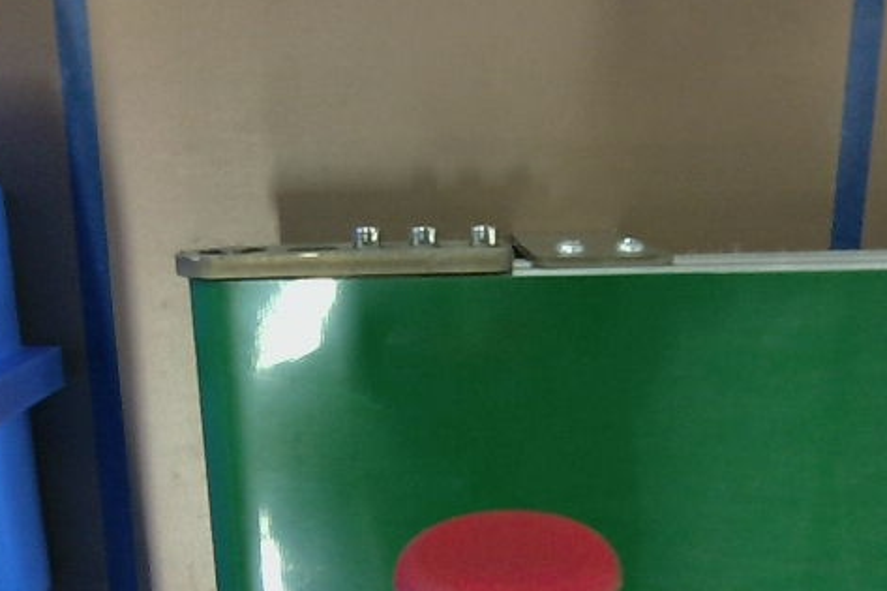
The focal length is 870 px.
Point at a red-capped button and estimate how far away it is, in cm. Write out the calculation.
Pixel: (512, 578)
Edge pixels: (396, 578), (619, 578)
Apparent size = 619 - 396 = 223 px
Physical size ~ 3.6 cm
Depth = focal length * physical size / apparent size = 870 * 3.6 / 223 = 14.0 cm
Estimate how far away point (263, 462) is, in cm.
21.9
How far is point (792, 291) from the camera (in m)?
0.212
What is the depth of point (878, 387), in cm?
21.7
